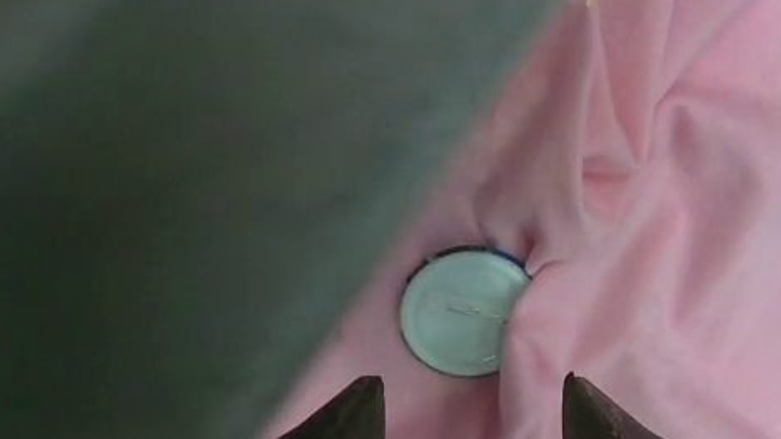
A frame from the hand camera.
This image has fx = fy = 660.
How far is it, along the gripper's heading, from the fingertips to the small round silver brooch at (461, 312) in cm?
4.2
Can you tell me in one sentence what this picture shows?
A round, pale disc with a dark rim lies partly tucked under a fold of pink cloth, with a large, blurry dark green shape on the left and two black gripper tips at the bottom edge.
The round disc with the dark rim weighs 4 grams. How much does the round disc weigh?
The round disc weighs 4 grams.
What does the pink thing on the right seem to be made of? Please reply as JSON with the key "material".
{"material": "fabric"}
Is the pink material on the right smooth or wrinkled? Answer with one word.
Wrinkled
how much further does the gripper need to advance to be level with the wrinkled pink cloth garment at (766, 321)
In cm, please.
5.2
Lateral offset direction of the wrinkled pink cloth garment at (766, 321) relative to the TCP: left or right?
right
